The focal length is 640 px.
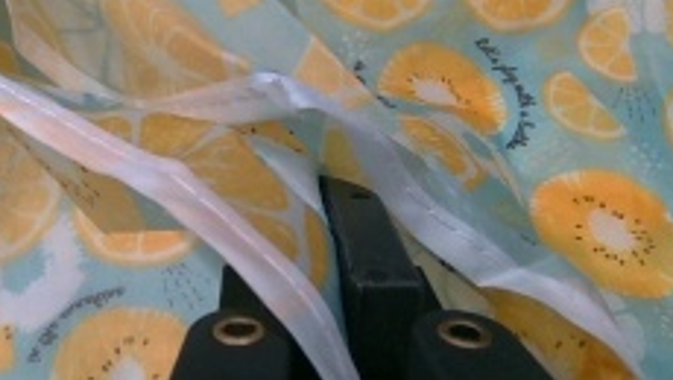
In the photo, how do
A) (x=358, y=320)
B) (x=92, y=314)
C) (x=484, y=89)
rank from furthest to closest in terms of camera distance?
(x=484, y=89)
(x=92, y=314)
(x=358, y=320)

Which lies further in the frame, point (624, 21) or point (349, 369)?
point (624, 21)

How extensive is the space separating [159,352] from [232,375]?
0.407 feet

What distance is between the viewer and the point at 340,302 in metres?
0.08

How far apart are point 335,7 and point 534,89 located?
0.08 metres

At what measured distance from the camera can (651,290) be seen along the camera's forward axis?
7.74 inches

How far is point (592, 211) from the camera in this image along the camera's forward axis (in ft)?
0.69

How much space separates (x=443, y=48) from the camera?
0.25m

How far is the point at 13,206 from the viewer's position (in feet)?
0.66

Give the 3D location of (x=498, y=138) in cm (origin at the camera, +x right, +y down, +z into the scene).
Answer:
(5.4, -1.8, 22.6)

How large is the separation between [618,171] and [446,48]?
0.07m

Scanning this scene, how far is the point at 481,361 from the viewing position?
6.7cm

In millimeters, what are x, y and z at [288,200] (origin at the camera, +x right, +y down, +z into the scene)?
(-8, 2, 96)

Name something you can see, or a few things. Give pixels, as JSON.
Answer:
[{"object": "cloth", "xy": [71, 124]}]

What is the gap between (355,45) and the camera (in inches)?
9.68

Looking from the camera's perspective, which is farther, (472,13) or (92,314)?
(472,13)

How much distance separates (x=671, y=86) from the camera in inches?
9.49

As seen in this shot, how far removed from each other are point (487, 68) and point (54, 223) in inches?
6.45
